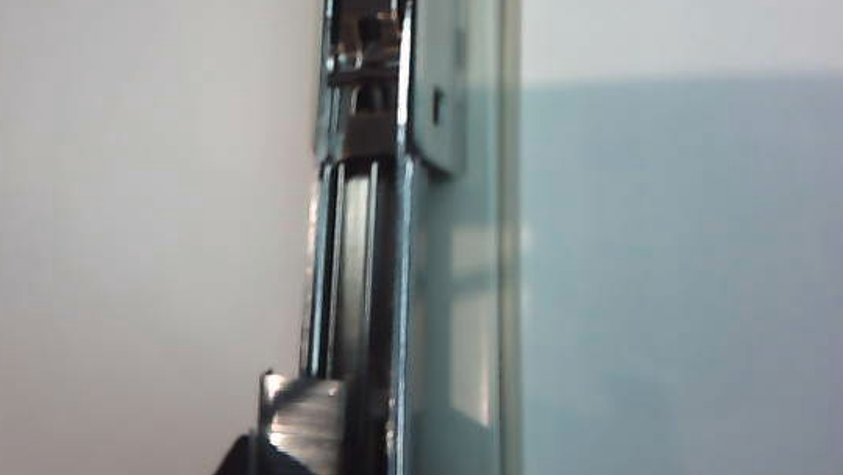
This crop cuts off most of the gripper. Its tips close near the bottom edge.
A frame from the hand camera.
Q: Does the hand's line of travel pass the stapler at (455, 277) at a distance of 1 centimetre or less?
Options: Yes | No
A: No
